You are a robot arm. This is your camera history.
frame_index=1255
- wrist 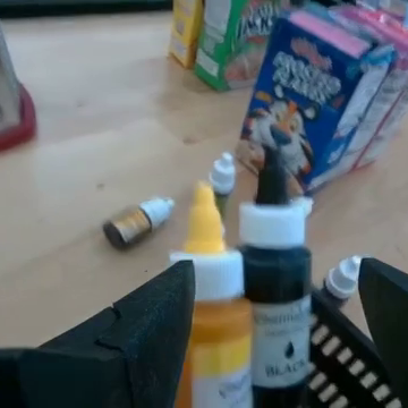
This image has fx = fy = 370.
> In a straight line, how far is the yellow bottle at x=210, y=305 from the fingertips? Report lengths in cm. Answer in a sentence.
The gap from the gripper tips to the yellow bottle at x=210, y=305 is around 2.8 cm.
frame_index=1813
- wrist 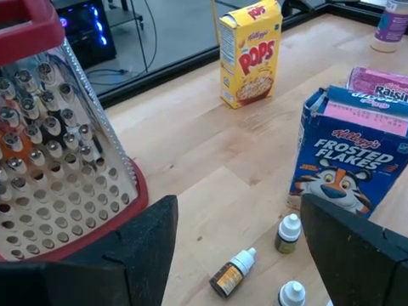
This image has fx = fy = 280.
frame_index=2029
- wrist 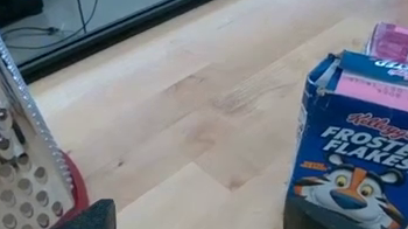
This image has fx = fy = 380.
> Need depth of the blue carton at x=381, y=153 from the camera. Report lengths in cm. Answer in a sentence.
From the look of it, the blue carton at x=381, y=153 is 19.9 cm from the camera.
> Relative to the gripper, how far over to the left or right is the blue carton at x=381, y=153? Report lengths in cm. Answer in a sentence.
Measured sideways from the fingers, the position of the blue carton at x=381, y=153 is 10.6 cm right.
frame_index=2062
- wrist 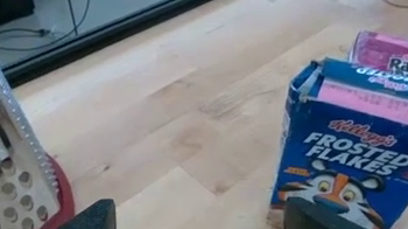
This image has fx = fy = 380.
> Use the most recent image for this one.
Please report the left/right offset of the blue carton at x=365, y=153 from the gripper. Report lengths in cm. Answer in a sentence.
Centering the tool tip on the blue carton at x=365, y=153 calls for a sideways translation of 9.7 cm right.
